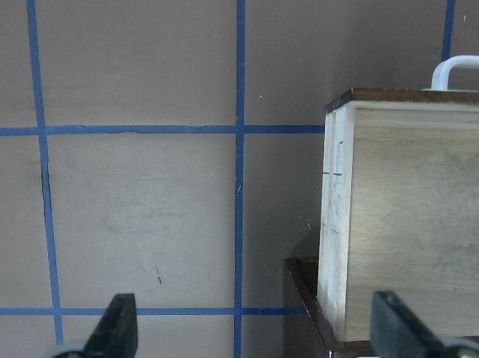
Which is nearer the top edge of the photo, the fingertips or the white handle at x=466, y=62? The white handle at x=466, y=62
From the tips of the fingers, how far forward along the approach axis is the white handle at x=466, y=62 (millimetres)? Approx. 198 mm
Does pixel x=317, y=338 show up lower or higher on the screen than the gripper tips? Lower
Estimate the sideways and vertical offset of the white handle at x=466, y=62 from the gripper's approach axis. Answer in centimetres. 18 cm to the right; 12 cm up
